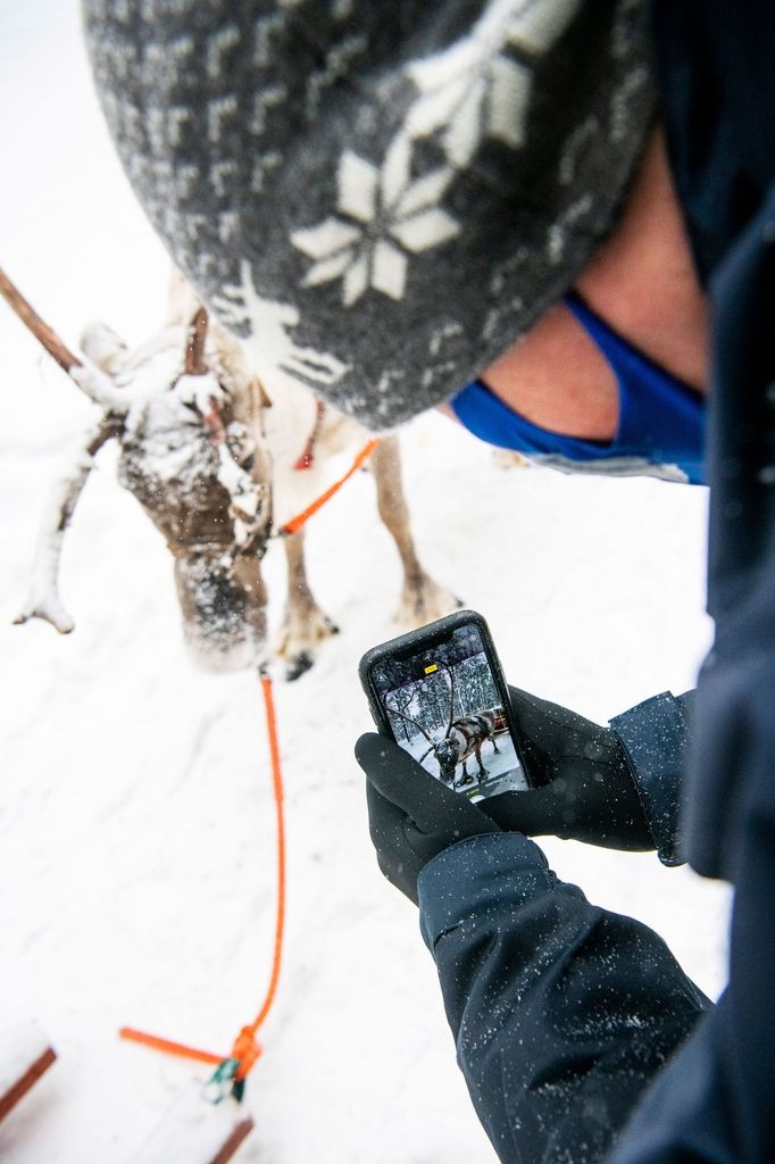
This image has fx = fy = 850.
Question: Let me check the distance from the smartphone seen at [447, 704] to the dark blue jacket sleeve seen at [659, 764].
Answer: Estimated: 16.4 cm.

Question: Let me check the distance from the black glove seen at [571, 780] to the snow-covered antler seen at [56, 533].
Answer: Estimated: 65.0 cm.

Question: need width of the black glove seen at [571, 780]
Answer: My estimate is 11.1 cm.

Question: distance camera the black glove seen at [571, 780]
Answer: 65.2 cm from the camera.

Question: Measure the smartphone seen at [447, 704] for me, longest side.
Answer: Best guess, 14.6 cm.

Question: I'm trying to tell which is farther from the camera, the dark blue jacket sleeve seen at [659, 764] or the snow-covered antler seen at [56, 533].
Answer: the snow-covered antler

